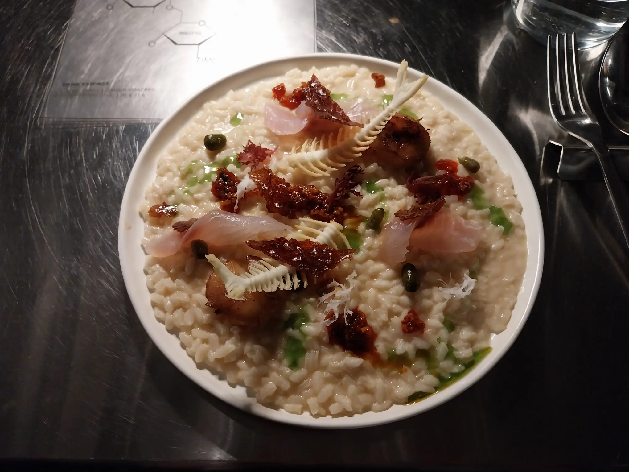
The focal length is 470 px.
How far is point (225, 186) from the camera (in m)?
0.265
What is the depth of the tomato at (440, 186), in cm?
27.4
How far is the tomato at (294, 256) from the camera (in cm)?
21.3
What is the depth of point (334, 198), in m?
0.263
